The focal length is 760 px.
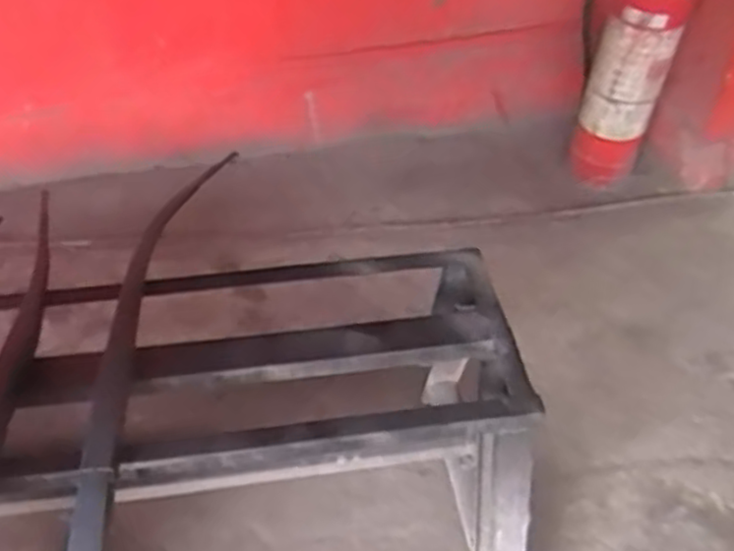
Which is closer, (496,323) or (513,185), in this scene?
(496,323)

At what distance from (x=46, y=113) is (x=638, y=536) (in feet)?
4.137

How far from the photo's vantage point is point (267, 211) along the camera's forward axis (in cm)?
151.5

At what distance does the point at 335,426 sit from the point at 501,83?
1016mm

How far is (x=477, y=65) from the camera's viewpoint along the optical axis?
1.553 m

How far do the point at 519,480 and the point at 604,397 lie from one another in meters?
0.434

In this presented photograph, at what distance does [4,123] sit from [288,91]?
0.536m

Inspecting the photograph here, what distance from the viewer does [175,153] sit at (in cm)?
154.1

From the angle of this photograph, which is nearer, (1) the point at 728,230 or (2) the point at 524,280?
(2) the point at 524,280

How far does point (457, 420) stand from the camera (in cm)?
76.7

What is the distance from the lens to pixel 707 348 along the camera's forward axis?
1.285m

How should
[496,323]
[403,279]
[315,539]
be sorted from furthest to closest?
[403,279], [315,539], [496,323]

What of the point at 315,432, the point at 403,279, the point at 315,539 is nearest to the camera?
the point at 315,432

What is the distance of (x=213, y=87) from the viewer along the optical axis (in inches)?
58.82

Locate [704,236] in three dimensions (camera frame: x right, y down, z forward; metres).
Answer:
(0.663, -0.075, 1.490)

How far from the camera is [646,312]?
1.321 metres

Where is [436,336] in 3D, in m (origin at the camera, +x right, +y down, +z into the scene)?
(0.079, 0.070, 0.854)

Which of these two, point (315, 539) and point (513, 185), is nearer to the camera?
point (315, 539)

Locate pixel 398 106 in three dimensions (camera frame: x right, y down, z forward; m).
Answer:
(0.066, -0.343, 1.569)

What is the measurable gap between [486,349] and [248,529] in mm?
442

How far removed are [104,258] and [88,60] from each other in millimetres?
371

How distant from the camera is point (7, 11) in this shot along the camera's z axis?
1.313m

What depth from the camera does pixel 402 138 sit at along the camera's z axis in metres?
1.588
